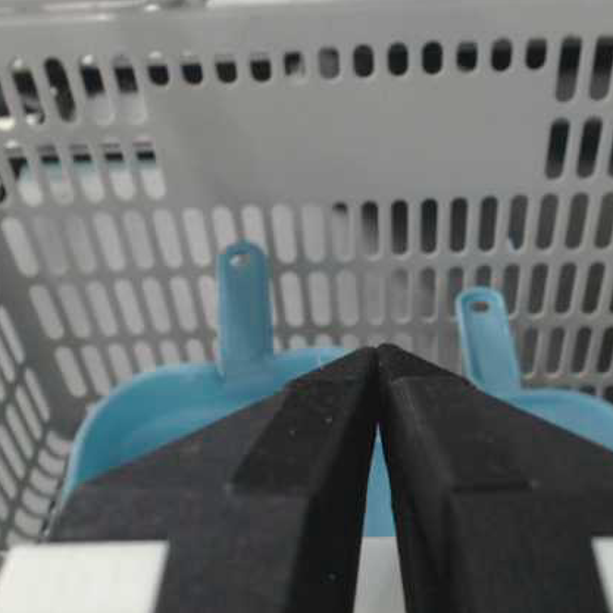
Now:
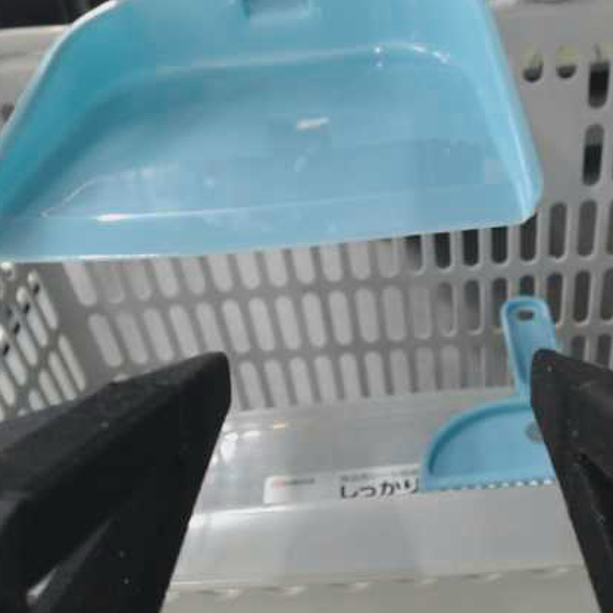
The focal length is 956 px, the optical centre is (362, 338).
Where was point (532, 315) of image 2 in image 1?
[487, 306]
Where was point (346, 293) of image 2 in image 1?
[299, 274]
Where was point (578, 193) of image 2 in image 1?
[540, 186]
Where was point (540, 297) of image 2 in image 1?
[496, 289]
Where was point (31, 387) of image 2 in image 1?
out of view
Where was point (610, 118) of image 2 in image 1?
[577, 112]
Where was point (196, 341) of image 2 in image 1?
[141, 317]
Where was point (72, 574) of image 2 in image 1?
on the gripper
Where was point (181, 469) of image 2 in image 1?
on the gripper
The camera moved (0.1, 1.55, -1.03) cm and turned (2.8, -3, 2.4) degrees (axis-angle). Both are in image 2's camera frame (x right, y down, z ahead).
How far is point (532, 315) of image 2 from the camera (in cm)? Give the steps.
Match in image 1: (487, 306)
Lens distortion: small
Corrected for the turn = (487, 306) rotated by (-2.8, 3, -2.4) degrees = (538, 346)
Parallax in y = 346 − 315 = 31 px
Pixels from centre = 346 − 338 = 8 px
Depth = (focal length × move down − pixels from centre × move ahead) ÷ parallax = (956 × 1.55 − 8 × (-1.03)) ÷ 31 = (1481.8 − (-8.24)) ÷ 31 = 1490.04 ÷ 31 = 48.1 cm
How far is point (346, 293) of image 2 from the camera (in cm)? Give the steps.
Match in image 1: (299, 274)
Lens distortion: small
Corrected for the turn = (299, 274) rotated by (-2.8, 3, -2.4) degrees = (348, 323)
Parallax in y = 323 − 293 = 30 px
Pixels from centre = 323 − 338 = -15 px
Depth = (focal length × move down − pixels from centre × move ahead) ÷ parallax = (956 × 1.55 − (-15) × (-1.03)) ÷ 30 = (1481.8 − 15.45) ÷ 30 = 1466.35 ÷ 30 = 48.9 cm
